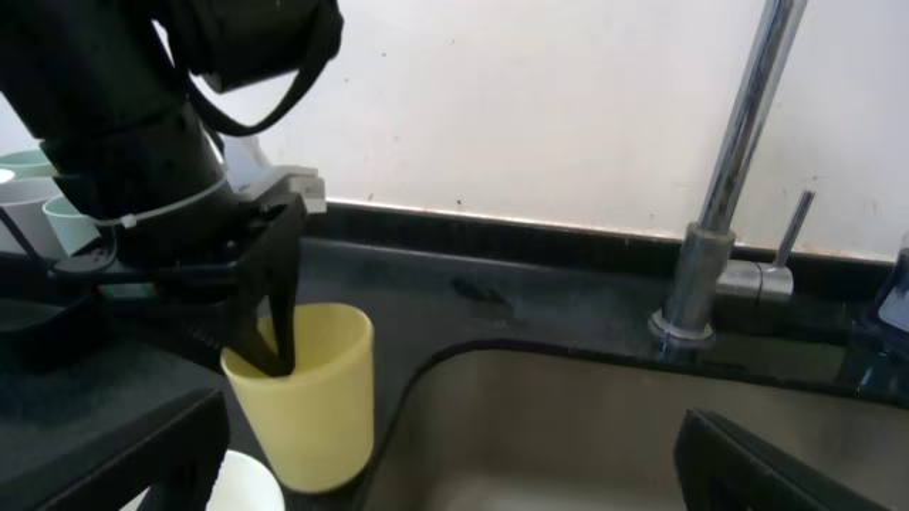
**Which wording, farther from or closer to, turns 'the yellow cup near <307, 409> is ___ the lens than the white cup near <71, 224>' into an incorrect statement?**
farther from

**Which object has less sideways clearance from the picture's left border, the tap or the white cup near <71, 224>?**
the white cup

**Which way would a fan aimed from the yellow cup near <307, 409> at the tap push the air, right or left as seen by the camera?**
right

**Which sits closer to the frame's right border: the yellow cup near <307, 409> or the white cup near <71, 224>?**
the yellow cup

**A caption banner slides in from one edge of the photo. From which edge, bottom or top, must it come to cover the tap before the yellow cup near <307, 409>?**
top

**Using a depth slice that isolates whichever of the yellow cup near <307, 409> and the tap is nearer, would the slice contain the tap?**
no

